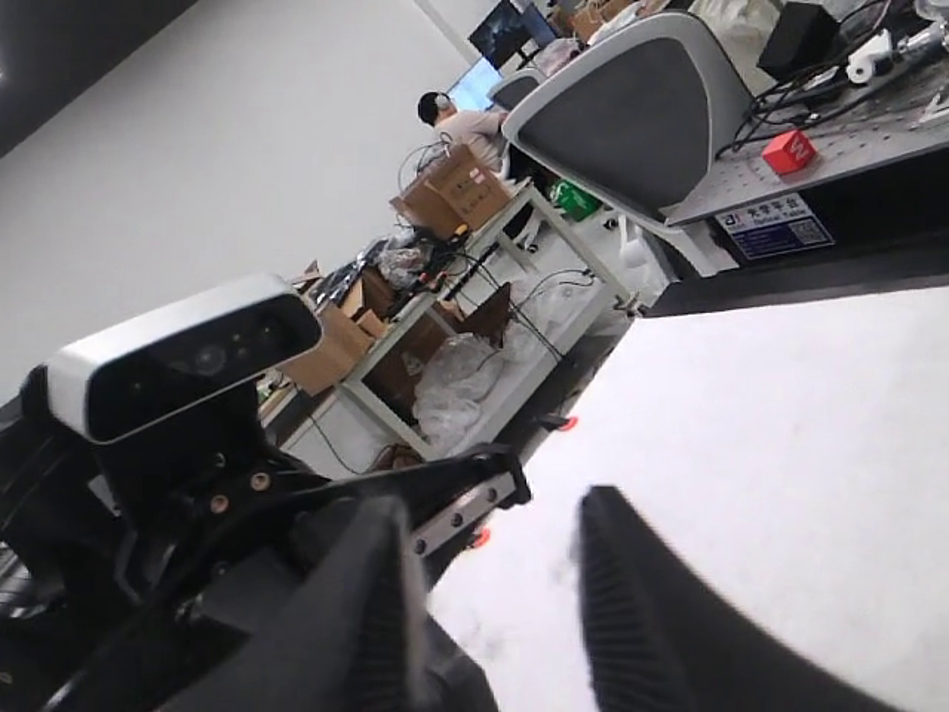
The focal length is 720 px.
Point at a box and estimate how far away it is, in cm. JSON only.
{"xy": [318, 370], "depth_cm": 222.8}
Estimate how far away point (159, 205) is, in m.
3.363
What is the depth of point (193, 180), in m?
3.413
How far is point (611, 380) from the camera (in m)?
0.783
